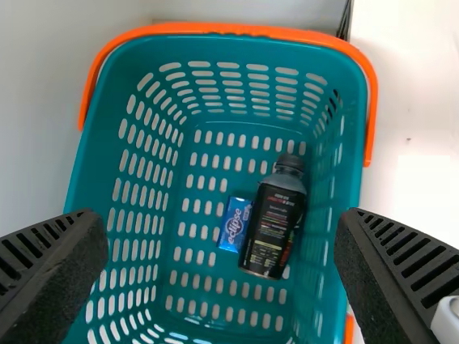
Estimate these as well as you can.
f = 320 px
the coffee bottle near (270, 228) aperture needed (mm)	68
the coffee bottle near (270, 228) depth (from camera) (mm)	398
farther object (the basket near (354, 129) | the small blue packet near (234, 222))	small blue packet
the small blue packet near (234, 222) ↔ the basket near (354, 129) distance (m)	0.226
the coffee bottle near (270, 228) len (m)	0.162
